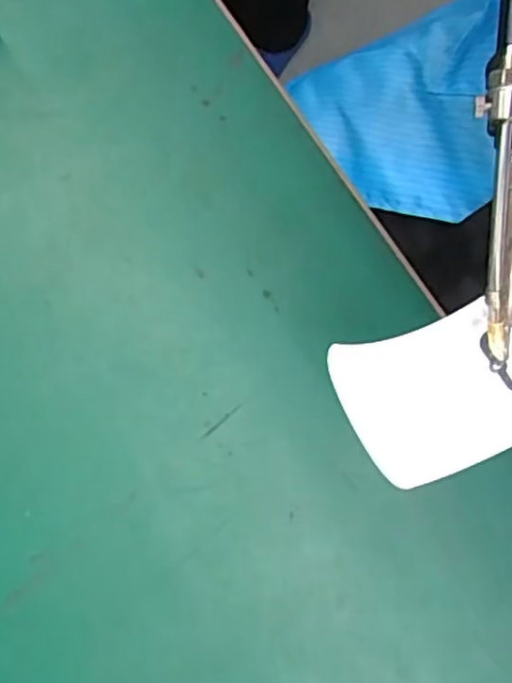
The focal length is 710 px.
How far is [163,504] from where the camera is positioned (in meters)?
0.344

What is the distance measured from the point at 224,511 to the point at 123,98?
0.220 meters

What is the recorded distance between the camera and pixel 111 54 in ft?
1.258

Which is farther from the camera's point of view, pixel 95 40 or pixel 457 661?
pixel 95 40

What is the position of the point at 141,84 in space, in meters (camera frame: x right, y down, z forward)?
(-0.062, -0.140, 0.379)

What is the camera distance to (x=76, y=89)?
378 mm

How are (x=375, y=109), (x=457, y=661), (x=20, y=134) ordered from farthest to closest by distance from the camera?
(x=375, y=109) → (x=20, y=134) → (x=457, y=661)

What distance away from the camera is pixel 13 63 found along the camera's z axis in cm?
38.1

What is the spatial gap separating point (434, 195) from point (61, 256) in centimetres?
26.2

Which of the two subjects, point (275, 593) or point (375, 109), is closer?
point (275, 593)

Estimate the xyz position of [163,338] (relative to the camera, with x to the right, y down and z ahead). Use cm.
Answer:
(-4.5, -0.3, 35.6)

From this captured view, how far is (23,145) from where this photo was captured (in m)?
0.368

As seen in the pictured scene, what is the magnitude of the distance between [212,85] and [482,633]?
304 mm

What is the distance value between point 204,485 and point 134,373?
6.3 cm

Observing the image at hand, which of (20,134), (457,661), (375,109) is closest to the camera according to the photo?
(457,661)

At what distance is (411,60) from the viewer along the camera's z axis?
495 mm

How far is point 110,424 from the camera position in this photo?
35.1 centimetres

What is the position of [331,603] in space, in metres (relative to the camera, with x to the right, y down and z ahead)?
(0.035, 0.119, 0.339)

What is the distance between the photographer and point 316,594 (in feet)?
1.111

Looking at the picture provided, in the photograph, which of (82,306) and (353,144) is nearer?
(82,306)

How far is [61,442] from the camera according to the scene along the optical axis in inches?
13.79

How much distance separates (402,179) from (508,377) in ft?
1.001

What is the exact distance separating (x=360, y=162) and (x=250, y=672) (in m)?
0.341
